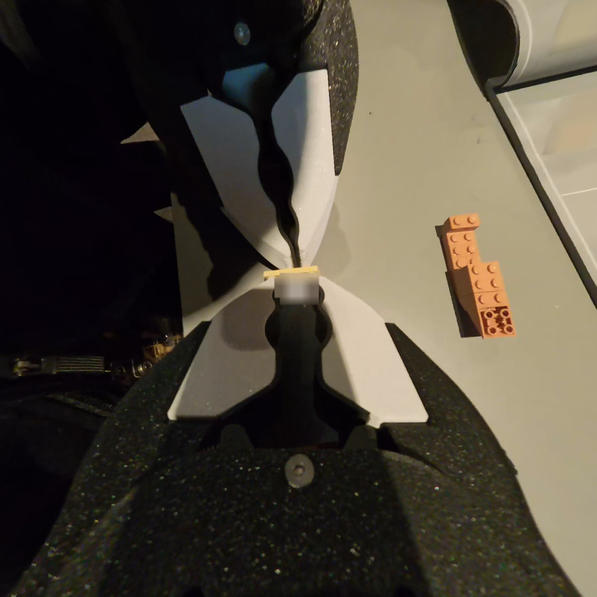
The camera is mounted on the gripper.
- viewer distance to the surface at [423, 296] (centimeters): 15.2
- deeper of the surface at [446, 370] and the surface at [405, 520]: surface at [446, 370]
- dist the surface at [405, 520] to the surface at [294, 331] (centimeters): 11.3
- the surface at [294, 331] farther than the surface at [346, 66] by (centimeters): 5.0
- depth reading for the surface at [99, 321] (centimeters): 14.0
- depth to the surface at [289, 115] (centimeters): 10.8
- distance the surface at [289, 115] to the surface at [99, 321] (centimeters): 14.5
